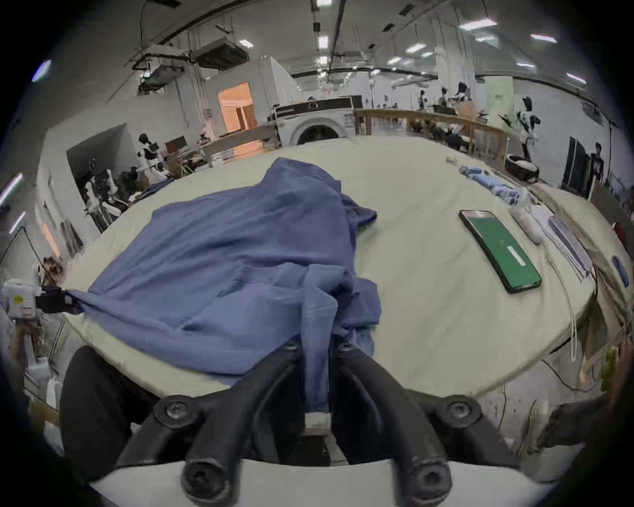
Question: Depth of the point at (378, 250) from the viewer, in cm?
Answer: 21.5 cm

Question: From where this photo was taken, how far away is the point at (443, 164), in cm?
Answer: 44.5 cm

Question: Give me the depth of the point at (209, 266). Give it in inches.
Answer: 9.1 in

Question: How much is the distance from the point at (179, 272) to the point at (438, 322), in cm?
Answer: 32.5 cm

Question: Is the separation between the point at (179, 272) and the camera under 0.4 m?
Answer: yes

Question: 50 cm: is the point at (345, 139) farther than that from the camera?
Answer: yes

